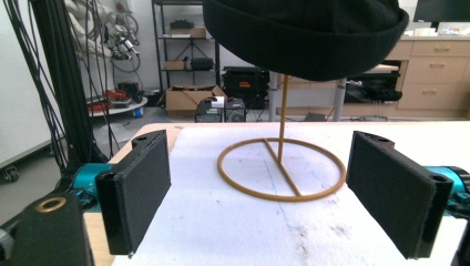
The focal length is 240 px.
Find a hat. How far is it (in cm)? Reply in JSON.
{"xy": [304, 33], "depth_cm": 16.1}
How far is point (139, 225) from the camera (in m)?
0.073
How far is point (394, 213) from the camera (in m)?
0.075
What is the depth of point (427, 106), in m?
2.625
